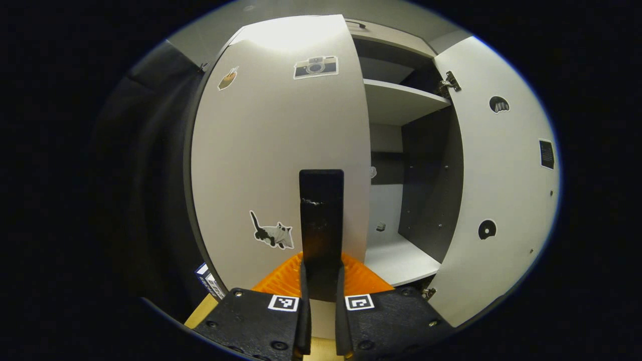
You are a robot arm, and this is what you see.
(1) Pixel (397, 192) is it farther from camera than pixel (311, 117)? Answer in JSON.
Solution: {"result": true}
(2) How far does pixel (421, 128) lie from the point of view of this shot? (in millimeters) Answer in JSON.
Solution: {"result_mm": 135}
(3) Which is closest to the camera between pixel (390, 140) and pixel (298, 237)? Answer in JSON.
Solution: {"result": "pixel (298, 237)"}
